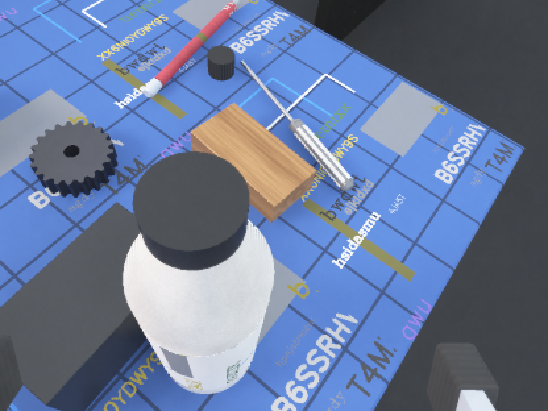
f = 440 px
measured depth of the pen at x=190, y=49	36 centimeters.
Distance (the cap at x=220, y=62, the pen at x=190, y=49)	4 centimeters.
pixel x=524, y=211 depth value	145 centimeters.
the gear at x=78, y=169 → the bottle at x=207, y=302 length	19 centimeters.
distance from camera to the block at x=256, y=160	30 centimeters.
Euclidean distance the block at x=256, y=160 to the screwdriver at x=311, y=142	5 centimeters.
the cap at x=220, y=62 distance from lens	35 centimeters.
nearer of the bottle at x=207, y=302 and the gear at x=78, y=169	The bottle.
